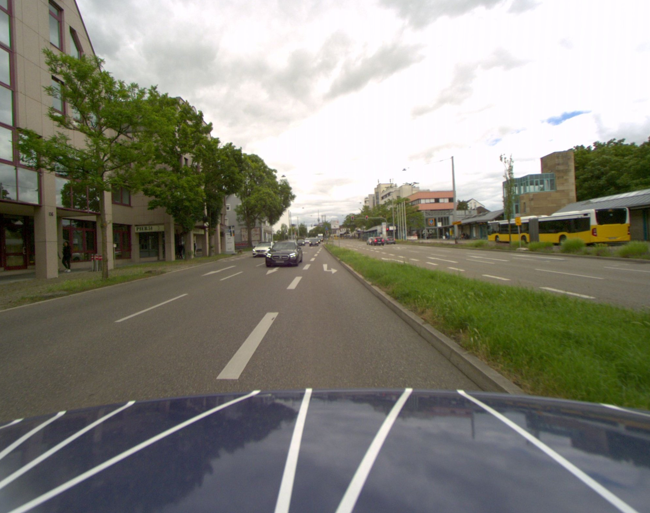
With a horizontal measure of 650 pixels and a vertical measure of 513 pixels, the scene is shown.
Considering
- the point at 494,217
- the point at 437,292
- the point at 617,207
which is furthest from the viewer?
the point at 494,217

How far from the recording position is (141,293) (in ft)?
31.6

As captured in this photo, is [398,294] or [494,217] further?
[494,217]

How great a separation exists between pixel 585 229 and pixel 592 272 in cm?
1701

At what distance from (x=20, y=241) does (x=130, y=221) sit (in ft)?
28.2

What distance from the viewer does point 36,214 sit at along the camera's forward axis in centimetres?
1491

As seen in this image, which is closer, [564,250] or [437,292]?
[437,292]

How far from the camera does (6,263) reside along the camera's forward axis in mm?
14773

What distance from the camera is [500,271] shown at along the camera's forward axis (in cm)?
1329

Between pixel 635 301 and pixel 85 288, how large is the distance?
51.9 ft

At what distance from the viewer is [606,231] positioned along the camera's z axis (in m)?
24.5

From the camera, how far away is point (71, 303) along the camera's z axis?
8370mm

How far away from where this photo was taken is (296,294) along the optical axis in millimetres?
9057

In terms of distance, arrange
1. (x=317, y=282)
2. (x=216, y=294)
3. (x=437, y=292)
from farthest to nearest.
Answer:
(x=317, y=282)
(x=216, y=294)
(x=437, y=292)

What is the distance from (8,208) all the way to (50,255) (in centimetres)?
265

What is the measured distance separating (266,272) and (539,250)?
64.3ft

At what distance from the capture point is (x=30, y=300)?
8.00m

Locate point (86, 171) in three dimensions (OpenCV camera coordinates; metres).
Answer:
(-8.96, -3.16, 10.36)

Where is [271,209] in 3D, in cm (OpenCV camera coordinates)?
(-822, -701, 4339)

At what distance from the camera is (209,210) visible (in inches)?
1058

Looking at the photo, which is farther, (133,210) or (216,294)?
(133,210)

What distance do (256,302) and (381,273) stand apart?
4.31m

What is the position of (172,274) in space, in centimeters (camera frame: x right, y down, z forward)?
(-800, 91, 1499)
